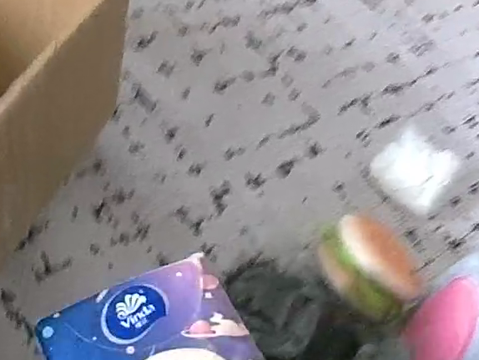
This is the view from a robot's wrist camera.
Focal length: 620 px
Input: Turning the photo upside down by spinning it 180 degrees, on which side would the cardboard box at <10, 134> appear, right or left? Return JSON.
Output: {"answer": "right"}
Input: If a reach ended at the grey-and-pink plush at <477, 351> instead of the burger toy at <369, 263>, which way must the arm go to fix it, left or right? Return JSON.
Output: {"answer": "left"}
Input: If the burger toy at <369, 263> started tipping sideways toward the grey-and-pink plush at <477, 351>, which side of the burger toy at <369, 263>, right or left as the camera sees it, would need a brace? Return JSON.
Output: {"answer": "right"}
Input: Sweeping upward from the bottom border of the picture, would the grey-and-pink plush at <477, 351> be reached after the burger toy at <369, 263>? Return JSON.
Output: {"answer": "no"}
